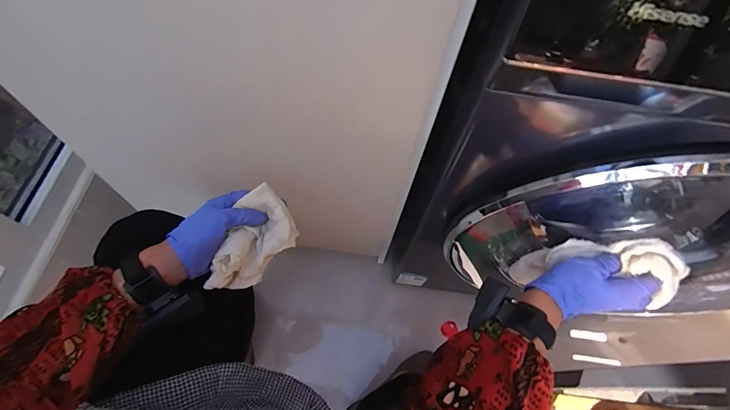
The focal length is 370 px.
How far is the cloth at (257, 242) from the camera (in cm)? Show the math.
Edge pixels: (286, 205), (204, 287)
Real size ≈ 15.1 cm
Size in the image = √((286 − 204)² + (287 − 205)²) = 116 px
Distance from the camera = focal length × real size ÷ size in the image = 370 × 15.1 ÷ 116 = 48.2 cm
